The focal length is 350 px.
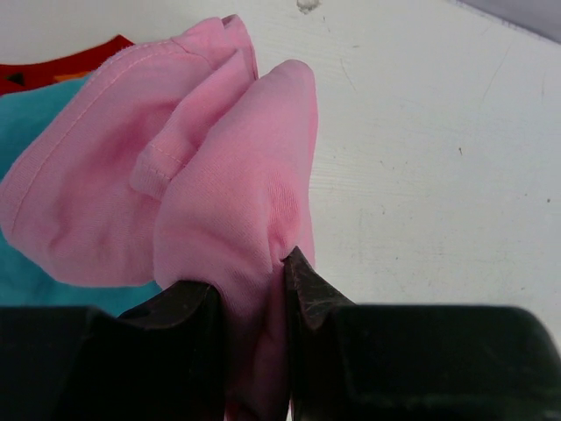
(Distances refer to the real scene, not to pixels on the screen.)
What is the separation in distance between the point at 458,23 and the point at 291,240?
431mm

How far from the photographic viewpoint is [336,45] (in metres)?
0.360

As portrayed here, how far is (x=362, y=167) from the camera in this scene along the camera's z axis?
0.392 meters

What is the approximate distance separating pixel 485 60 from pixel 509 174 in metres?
0.160

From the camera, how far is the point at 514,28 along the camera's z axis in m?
0.448

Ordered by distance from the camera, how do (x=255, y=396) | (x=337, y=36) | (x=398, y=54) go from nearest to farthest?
(x=255, y=396) → (x=337, y=36) → (x=398, y=54)

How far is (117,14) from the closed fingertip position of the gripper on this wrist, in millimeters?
260

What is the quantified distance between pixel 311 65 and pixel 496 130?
28.7 cm

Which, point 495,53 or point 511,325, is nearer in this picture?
point 511,325

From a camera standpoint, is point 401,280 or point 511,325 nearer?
point 511,325

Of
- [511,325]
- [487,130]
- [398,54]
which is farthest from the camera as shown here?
[487,130]

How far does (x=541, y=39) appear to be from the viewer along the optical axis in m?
0.468

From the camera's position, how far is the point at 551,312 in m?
0.564

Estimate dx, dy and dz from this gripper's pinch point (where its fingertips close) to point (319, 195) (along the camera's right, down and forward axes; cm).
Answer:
(5.5, -3.7, 22.7)

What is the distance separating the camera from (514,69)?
1.502 feet

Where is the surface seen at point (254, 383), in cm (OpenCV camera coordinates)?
(-0.6, 5.6, 11.3)

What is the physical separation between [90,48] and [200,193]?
0.241m

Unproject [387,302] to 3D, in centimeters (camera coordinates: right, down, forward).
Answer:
(14.4, 11.1, 43.2)

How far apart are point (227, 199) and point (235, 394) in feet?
0.216

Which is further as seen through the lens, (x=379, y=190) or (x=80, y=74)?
(x=379, y=190)

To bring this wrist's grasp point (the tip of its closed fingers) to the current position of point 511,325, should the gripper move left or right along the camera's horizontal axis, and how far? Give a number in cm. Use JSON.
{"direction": "right", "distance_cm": 2.9}

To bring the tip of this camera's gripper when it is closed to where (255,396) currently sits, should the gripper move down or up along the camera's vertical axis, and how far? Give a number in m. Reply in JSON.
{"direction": "down", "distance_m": 0.043}

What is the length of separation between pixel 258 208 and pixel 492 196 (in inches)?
18.60

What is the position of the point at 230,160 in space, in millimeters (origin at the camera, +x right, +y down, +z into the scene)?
(-15, -19, 121)

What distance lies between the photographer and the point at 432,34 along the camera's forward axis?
0.402 metres

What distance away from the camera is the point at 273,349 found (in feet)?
0.371

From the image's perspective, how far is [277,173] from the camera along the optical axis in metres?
0.131
